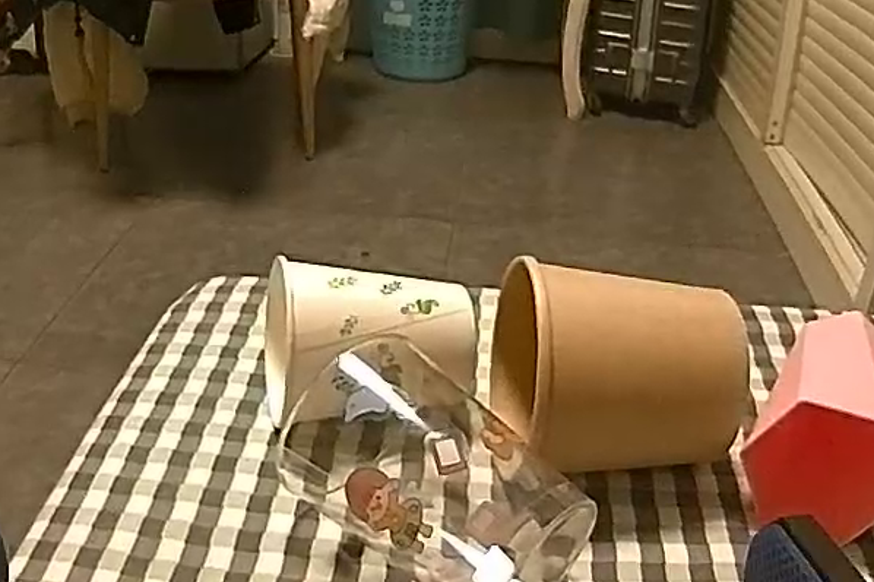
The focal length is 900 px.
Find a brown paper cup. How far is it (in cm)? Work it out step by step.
Location: (614, 375)
Opposite edges: (605, 469), (637, 278)
Size in pixels = √((637 - 605)² + (469 - 278)²) = 194 px
True size ≈ 7.5 cm
Distance from the camera = focal length × true size / size in pixels = 900 × 7.5 / 194 = 34.8 cm
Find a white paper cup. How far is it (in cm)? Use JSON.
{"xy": [314, 309], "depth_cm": 36.1}
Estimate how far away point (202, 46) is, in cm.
237.6
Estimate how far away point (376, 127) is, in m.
2.186
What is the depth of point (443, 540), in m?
0.280
